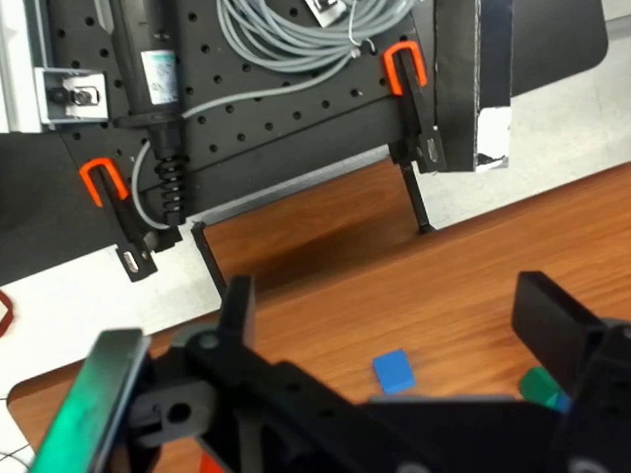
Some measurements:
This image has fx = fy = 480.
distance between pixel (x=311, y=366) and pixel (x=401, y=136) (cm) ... 22.4
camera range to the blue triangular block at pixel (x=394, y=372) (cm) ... 43.3
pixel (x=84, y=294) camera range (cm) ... 127.1
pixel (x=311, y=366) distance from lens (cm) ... 44.1
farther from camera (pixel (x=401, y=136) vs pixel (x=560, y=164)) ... pixel (x=560, y=164)
